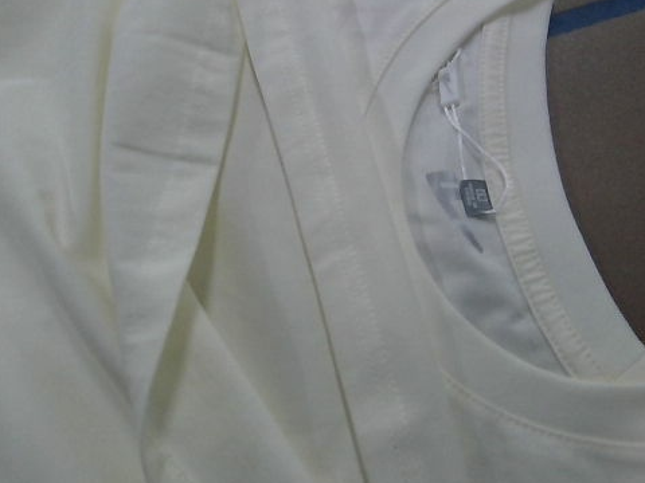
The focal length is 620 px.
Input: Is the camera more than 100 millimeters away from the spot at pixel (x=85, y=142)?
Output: Yes
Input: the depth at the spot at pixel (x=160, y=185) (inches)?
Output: About 10.8 inches
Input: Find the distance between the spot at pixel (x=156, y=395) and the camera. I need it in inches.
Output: About 9.6 inches
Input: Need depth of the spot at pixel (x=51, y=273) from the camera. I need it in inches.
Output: About 11.0 inches
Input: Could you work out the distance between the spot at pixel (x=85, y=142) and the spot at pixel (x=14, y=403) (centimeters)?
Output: About 11.9 centimeters
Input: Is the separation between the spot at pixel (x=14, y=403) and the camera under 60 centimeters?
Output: Yes
